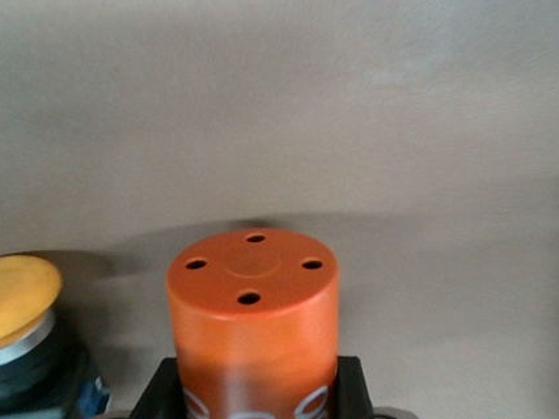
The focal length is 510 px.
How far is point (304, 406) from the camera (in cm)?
13.1
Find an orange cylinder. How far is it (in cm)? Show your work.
Pixel: (253, 292)
Edges: (178, 364), (335, 364)
Apparent size = 335 - 178 = 157 px
Real size ≈ 4.2 cm
Depth = focal length * real size / apparent size = 510 * 4.2 / 157 = 13.6 cm
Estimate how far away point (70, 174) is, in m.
0.153
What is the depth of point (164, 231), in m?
0.163
